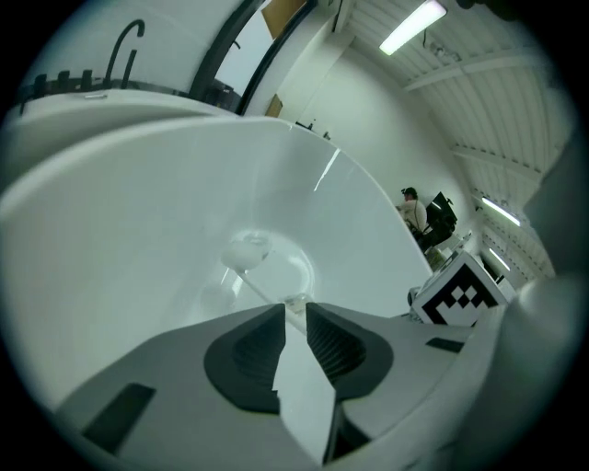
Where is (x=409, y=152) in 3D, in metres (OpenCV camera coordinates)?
(2.564, -1.791, 2.272)

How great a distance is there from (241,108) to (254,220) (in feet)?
6.220

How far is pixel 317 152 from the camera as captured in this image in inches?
27.23

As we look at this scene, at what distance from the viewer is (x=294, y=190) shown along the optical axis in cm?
71.4

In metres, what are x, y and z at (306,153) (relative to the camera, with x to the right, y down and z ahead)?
(0.064, -0.426, 0.677)

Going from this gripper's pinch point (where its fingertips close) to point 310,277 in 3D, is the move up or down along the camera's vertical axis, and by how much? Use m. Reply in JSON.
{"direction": "down", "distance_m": 0.171}

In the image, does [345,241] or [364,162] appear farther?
[364,162]

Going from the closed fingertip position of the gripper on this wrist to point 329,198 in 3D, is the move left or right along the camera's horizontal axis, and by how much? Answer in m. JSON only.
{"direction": "right", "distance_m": 0.182}

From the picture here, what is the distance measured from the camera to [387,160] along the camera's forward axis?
8.072 ft

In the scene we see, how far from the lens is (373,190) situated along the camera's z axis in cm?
66.1

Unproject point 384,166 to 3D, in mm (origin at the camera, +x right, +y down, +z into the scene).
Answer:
(1965, -1443, 2543)

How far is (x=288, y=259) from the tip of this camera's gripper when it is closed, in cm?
57.1

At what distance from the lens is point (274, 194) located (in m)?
0.682

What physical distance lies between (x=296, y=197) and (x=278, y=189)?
0.353 feet

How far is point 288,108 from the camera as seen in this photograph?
1947 mm

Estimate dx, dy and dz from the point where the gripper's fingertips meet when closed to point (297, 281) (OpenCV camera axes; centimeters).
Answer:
(1.0, 17.3, 52.0)

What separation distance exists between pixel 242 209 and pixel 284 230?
0.250 m

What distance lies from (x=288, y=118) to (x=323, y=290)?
9.084 feet

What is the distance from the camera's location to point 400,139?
7.121 feet

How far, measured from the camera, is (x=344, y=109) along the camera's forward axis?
6.647 feet

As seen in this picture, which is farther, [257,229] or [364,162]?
[364,162]

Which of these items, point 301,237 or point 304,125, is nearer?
point 301,237

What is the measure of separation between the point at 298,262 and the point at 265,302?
262 mm

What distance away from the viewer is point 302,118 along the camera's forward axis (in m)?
2.146

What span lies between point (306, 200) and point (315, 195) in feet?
0.171
